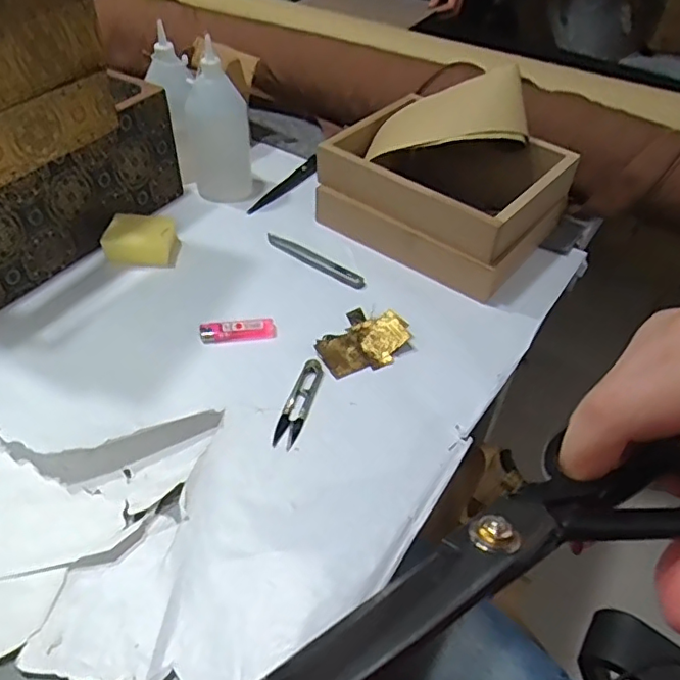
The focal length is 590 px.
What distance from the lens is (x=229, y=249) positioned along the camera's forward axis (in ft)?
2.392

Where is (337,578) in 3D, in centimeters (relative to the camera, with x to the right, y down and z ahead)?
(-0.2, 17.8, 44.2)

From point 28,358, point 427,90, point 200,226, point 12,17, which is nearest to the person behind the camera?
point 12,17

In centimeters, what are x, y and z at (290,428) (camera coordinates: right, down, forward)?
(-4.5, 8.1, 54.0)

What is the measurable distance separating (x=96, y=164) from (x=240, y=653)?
52.5 centimetres

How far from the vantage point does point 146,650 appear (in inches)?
15.88

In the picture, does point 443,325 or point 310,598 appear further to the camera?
point 443,325

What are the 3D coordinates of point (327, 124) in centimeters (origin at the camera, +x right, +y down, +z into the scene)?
(-2.0, -33.5, 91.7)

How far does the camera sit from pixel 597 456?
0.693 feet

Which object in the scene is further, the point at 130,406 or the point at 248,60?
the point at 248,60

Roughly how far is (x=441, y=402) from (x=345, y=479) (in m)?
0.129

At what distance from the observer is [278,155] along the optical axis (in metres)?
0.893

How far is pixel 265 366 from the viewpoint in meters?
0.596

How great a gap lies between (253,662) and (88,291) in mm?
434

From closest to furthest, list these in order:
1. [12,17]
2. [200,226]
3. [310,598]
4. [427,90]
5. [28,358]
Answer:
[310,598]
[12,17]
[28,358]
[200,226]
[427,90]

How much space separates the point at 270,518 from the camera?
47.9 centimetres

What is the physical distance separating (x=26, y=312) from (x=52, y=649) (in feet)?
1.190

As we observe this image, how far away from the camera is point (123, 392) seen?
0.555 metres

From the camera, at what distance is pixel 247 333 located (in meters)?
0.618

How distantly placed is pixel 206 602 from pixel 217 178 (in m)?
0.543

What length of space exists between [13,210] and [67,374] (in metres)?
0.181

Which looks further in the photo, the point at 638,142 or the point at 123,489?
the point at 638,142

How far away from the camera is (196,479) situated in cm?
49.8
